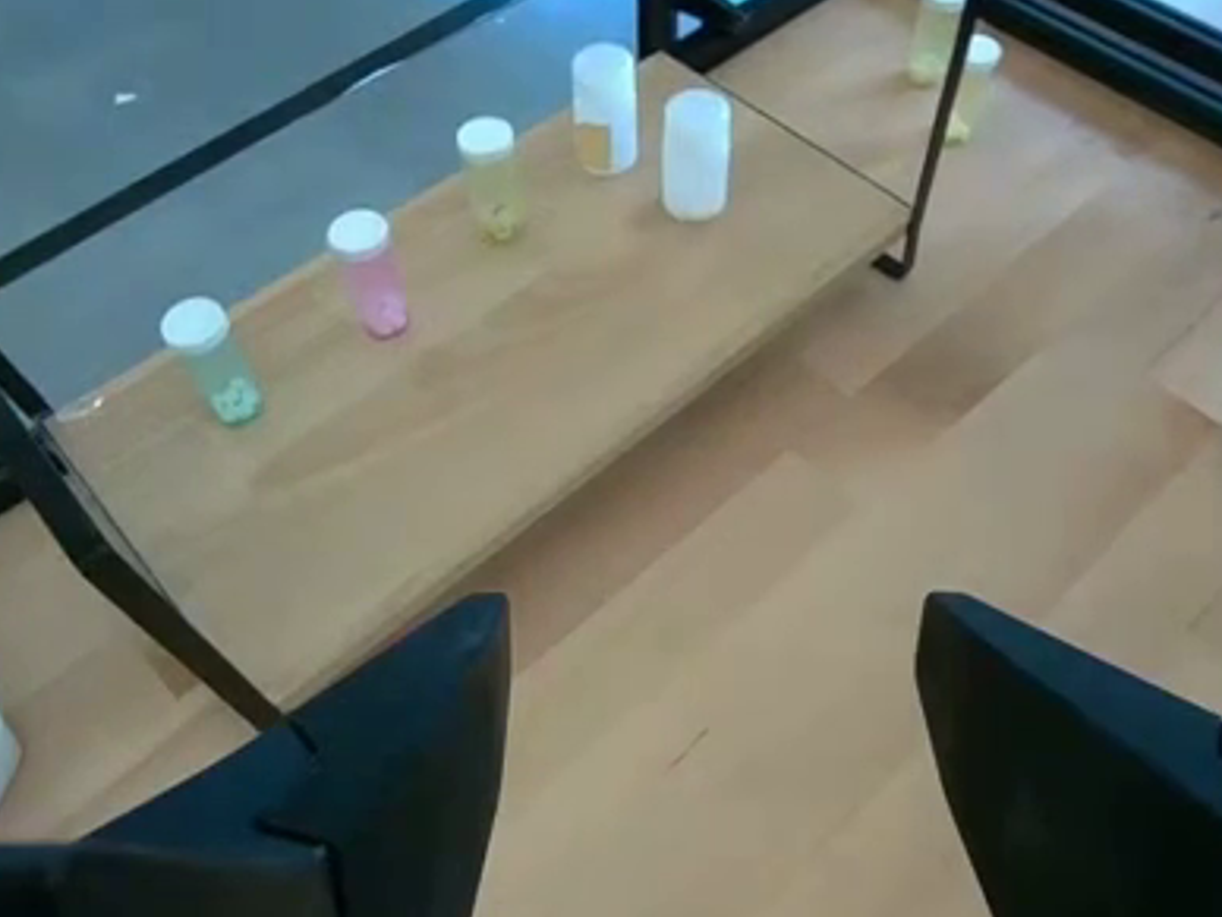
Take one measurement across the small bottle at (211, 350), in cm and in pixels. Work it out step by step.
True size ≈ 6.2 cm
Edges: (180, 304), (255, 414)
Size in pixels = sqrt((255 - 180)^2 + (414 - 304)^2) = 133 px
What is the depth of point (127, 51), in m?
2.138
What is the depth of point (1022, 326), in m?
0.553
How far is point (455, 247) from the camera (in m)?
0.533
